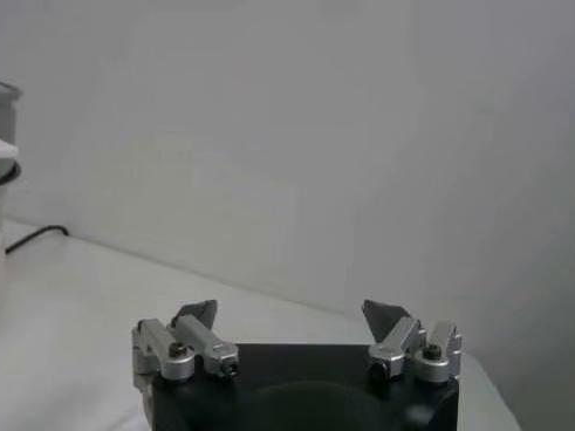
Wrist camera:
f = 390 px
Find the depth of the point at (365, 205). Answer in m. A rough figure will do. 0.52 m.
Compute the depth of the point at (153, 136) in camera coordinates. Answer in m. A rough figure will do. 0.55 m.
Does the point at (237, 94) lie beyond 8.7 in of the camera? Yes.
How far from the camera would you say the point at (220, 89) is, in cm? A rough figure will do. 52 cm.
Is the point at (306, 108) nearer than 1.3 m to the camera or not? Yes.
